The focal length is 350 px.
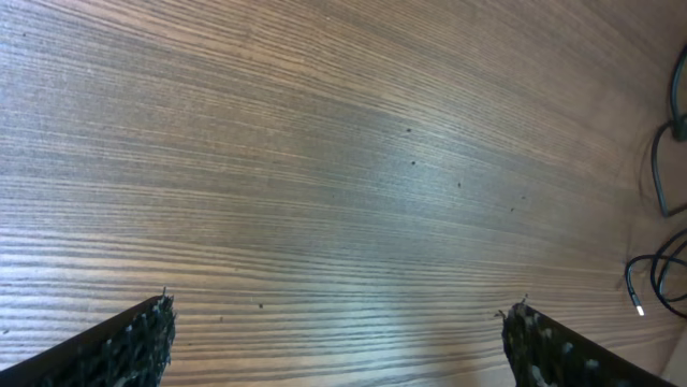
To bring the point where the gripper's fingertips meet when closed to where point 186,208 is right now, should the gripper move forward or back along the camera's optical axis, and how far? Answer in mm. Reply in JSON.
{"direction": "forward", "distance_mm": 132}

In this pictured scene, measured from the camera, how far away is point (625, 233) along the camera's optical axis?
1.605 ft

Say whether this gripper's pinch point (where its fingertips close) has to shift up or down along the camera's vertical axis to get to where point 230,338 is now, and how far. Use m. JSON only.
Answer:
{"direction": "down", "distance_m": 0.077}

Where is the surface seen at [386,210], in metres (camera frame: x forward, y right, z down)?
(0.298, 0.037, 0.013)

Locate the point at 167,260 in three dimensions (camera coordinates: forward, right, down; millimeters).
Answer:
(232, -118, 44)

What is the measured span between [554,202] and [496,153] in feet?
0.41

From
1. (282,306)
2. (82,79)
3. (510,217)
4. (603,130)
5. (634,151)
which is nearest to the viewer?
(82,79)

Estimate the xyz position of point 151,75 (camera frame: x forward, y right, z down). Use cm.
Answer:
(19.9, -11.1, -6.9)

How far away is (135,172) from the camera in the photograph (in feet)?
0.69

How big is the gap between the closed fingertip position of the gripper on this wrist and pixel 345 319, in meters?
0.23

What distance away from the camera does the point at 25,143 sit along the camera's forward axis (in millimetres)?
184

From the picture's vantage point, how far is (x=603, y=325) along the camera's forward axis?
54.4 cm

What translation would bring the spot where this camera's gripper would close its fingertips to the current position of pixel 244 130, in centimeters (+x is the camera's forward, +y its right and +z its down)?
(13.4, -6.5, -7.6)

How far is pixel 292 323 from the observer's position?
29.0 cm

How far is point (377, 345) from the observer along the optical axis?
34.0 centimetres

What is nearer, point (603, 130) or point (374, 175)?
point (374, 175)

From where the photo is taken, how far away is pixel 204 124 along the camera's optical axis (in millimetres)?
218

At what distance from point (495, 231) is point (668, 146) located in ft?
1.05

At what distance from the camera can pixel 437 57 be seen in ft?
0.91

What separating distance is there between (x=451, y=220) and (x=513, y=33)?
175mm

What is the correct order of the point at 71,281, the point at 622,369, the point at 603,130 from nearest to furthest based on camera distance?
the point at 622,369, the point at 71,281, the point at 603,130

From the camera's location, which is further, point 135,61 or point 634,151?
point 634,151

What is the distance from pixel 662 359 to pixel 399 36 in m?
0.88

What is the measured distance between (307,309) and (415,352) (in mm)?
149

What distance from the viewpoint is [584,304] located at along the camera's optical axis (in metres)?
0.50

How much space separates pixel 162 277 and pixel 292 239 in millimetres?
92

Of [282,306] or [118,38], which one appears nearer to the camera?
[118,38]
